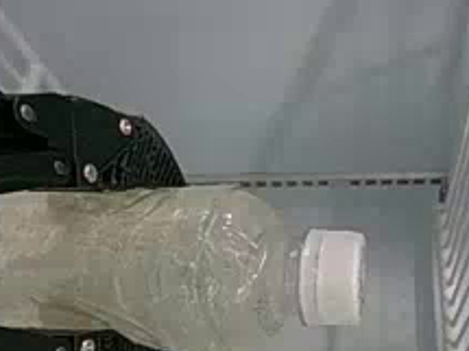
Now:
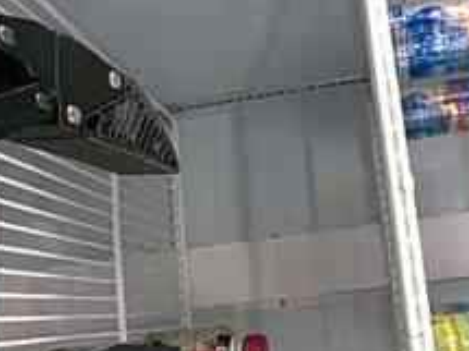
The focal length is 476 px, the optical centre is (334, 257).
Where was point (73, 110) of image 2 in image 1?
moved
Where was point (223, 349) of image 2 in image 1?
out of view
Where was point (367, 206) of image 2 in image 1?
out of view
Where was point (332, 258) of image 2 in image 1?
out of view
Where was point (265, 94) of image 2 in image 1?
[285, 184]
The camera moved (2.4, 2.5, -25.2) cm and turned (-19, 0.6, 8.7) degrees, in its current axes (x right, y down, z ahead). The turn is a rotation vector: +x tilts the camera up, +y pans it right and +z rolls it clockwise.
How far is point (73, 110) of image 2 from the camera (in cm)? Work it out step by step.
Match in image 1: it moved, so can't triangulate
Estimated depth ≈ 12.6 cm
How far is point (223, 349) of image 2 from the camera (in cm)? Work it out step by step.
Match in image 1: out of view, so can't triangulate
Estimated depth ≈ 47.3 cm
